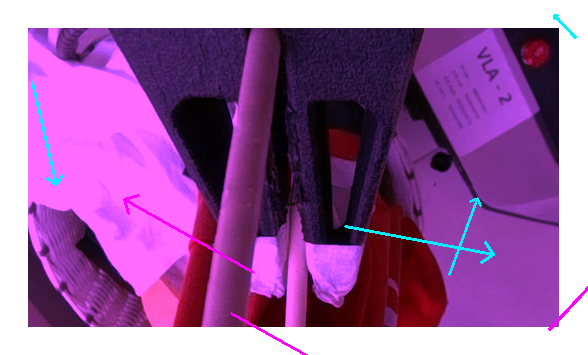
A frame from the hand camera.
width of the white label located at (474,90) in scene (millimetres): 96
